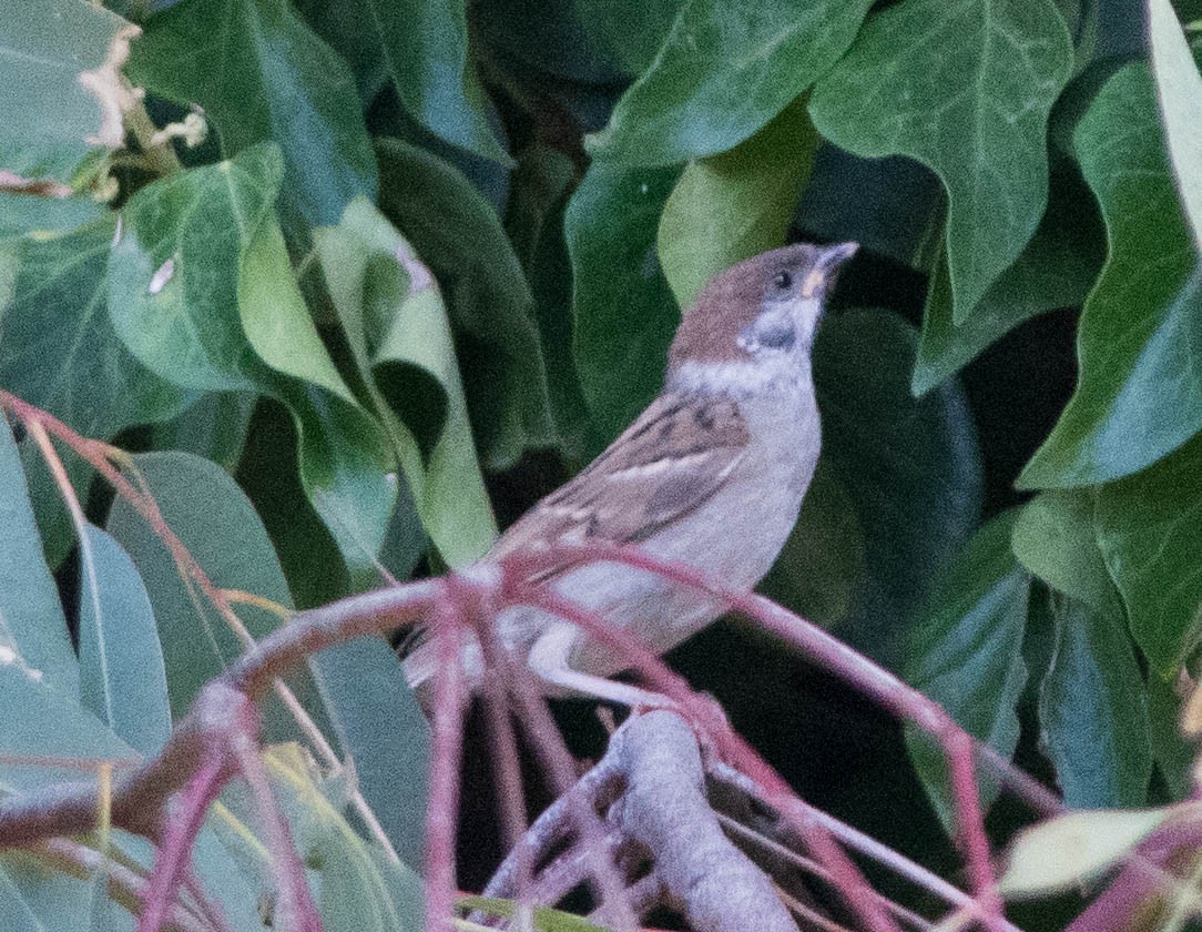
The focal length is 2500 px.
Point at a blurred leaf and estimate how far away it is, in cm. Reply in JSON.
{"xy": [216, 645], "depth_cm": 39.5}
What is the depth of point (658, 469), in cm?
52.8
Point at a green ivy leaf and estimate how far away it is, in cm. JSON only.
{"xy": [211, 311], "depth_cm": 42.6}
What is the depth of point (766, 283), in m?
0.535
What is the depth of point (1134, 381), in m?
0.408
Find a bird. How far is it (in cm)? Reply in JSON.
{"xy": [678, 482], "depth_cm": 52.9}
